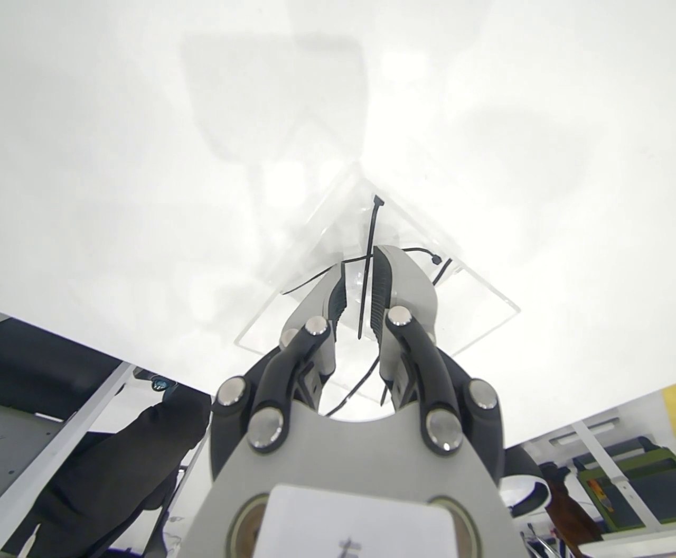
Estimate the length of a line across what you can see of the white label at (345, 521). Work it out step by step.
Actual size ≈ 3.5 cm
Edges: (263, 521), (452, 521)
Size in pixels = 452 − 263 = 189 px
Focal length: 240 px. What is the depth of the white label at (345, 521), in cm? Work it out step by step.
Depth = focal length × actual size ÷ size in pixels = 240 × 3.5 ÷ 189 = 4.4 cm
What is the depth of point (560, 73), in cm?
9.6
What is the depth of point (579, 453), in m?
1.82
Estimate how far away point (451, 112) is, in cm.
10.2
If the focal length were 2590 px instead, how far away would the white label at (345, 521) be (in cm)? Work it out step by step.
Depth = focal length × actual size ÷ size in pixels = 2590 × 3.5 ÷ 189 = 48.0 cm
